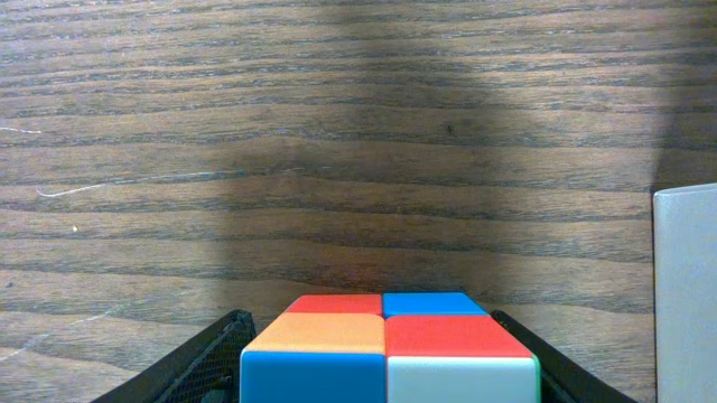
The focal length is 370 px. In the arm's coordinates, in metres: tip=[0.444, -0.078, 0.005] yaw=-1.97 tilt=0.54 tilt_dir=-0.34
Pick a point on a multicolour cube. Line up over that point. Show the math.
Multicolour cube: pixel (387, 340)
Where the gripper would land: (357, 331)
Error right in the image ≈ 0.006 m
Error up in the image ≈ 0.006 m (measured in the arm's xy plane; from this camera angle, the point appears below the landing spot)
Image right, in the arm's axes = (cos(yaw), sin(yaw)) = (cos(-1.97), sin(-1.97)) = (-0.389, -0.921)
Image up, in the arm's axes = (-sin(yaw), cos(yaw)) = (0.921, -0.389)
Move = error right × image right + error up × image up = 0.006 × (-0.389, -0.921) + 0.006 × (0.921, -0.389) = (0.003, -0.008) m
Goal = tip + move = (0.444, -0.078) + (0.003, -0.008) = (0.447, -0.086) m
Distance to move = √(0.003² + (-0.008)²) = 0.009 m
Lined up before the move (within 0.02 m)? 0.009 < 0.02, so yes
